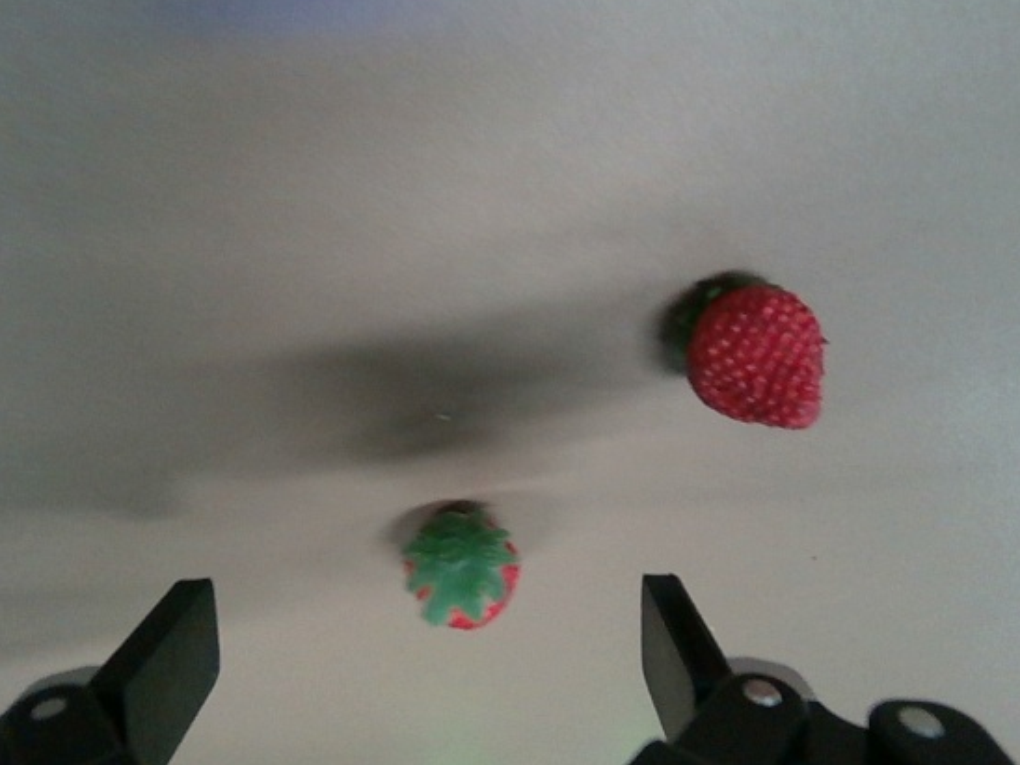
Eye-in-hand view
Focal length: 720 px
> In this image, is the upright strawberry narrower than 5 cm?
[A] No
[B] Yes
B
> What's the camera depth reading for the upright strawberry?
[A] 4.9 cm
[B] 7.7 cm
[C] 12.0 cm
[D] 18.7 cm
D
